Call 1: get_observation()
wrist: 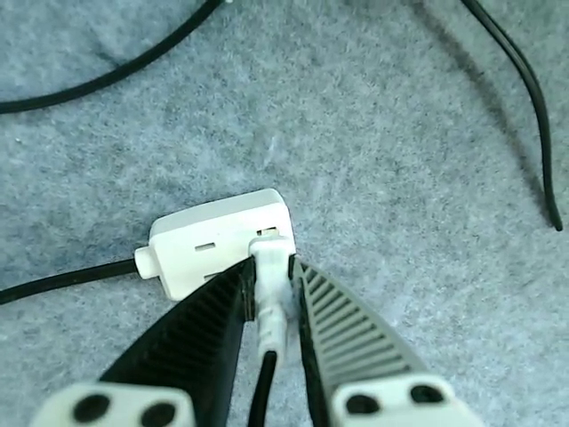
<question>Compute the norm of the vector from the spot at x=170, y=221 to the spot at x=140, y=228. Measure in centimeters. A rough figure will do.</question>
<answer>1 cm</answer>
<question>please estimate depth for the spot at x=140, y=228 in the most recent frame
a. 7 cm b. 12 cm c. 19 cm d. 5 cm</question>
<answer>b. 12 cm</answer>
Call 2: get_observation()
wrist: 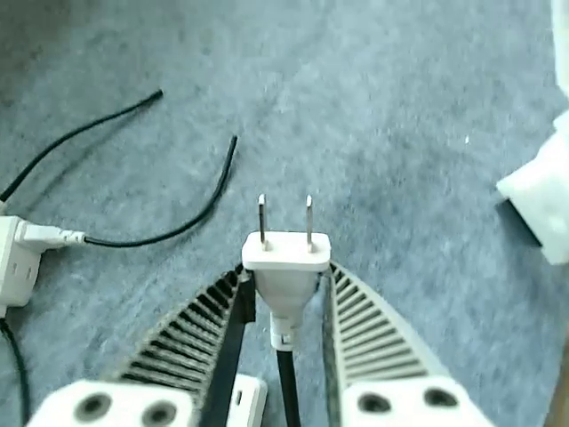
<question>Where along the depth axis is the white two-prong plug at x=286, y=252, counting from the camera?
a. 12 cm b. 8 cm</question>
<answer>a. 12 cm</answer>
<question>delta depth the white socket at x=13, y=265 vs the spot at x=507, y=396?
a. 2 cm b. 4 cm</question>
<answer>b. 4 cm</answer>
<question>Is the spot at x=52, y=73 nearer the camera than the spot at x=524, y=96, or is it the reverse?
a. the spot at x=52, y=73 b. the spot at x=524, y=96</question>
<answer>b. the spot at x=524, y=96</answer>
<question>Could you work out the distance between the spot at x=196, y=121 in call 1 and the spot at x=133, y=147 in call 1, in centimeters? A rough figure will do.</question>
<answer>2 cm</answer>
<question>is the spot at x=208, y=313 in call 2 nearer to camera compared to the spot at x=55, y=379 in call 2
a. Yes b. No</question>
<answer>a. Yes</answer>
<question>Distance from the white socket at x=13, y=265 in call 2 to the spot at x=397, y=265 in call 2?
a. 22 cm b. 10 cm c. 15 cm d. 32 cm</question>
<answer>a. 22 cm</answer>
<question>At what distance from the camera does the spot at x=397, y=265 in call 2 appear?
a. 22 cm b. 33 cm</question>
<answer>a. 22 cm</answer>
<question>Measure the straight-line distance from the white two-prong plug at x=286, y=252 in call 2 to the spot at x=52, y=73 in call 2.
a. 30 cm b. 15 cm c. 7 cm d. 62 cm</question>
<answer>a. 30 cm</answer>
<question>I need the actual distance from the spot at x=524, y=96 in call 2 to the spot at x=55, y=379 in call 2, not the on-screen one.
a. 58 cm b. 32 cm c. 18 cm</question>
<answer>b. 32 cm</answer>
